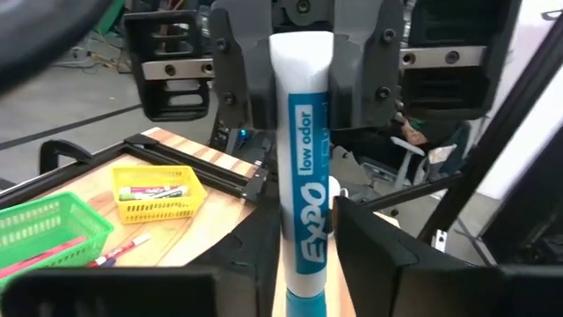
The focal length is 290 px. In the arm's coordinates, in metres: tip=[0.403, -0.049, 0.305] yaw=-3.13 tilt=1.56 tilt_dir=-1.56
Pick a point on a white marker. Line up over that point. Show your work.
White marker: pixel (303, 176)
Spot straight below the gripper: (309, 210)
Gap right in the image ≈ -0.009 m
Gap up in the image ≈ -0.010 m (measured in the arm's xy plane; from this camera angle, the point appears above the landing spot)
Image right, in the arm's axes = (cos(yaw), sin(yaw)) = (cos(-3.13), sin(-3.13)) = (-1.000, -0.012)
Image up, in the arm's axes = (-sin(yaw), cos(yaw)) = (0.012, -1.000)
Move = gap right × image right + gap up × image up = -0.009 × (-1.000, -0.012) + (-0.010) × (0.012, -1.000) = (0.009, 0.010) m
Goal = tip + move = (0.403, -0.049) + (0.009, 0.010) = (0.412, -0.039) m
Distance to move = √(0.009² + 0.010²) = 0.013 m
Lined up before the move (within 0.02 m)? 0.013 < 0.02, so yes
